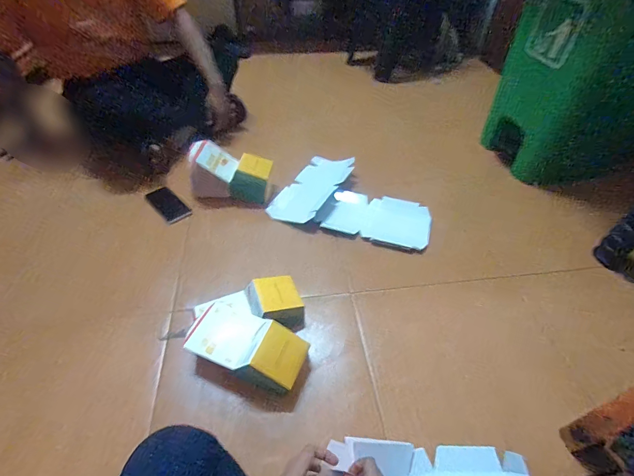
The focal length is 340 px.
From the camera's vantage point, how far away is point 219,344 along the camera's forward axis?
620 mm

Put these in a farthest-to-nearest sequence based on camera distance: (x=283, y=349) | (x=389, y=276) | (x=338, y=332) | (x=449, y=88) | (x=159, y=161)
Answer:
(x=449, y=88) > (x=159, y=161) > (x=389, y=276) > (x=338, y=332) > (x=283, y=349)

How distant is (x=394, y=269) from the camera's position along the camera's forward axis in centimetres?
84.8

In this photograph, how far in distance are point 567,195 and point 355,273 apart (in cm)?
70.0

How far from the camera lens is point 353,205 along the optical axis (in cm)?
97.4

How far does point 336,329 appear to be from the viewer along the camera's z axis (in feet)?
2.304

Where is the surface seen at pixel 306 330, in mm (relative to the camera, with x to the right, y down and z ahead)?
(-21, 192, 695)

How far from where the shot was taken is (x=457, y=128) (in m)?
1.509

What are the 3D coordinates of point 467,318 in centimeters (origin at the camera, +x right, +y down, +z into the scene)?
(33.7, 18.0, 75.4)

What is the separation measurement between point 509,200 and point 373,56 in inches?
39.28

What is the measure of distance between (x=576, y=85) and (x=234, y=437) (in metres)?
1.166

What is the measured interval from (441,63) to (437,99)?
0.190m

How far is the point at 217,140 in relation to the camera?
122.1 cm

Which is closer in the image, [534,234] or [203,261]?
[203,261]

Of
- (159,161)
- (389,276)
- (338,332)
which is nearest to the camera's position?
(338,332)

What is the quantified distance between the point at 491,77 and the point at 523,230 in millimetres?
781

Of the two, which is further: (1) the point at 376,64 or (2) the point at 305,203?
(1) the point at 376,64

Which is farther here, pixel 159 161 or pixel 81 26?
pixel 159 161

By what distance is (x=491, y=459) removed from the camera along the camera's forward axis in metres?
0.539

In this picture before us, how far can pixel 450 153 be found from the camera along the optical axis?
1475 mm

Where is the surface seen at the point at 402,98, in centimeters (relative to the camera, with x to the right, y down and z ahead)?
(39.7, -65.1, 157.0)

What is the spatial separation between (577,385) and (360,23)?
5.693 ft

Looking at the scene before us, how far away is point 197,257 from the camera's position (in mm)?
859
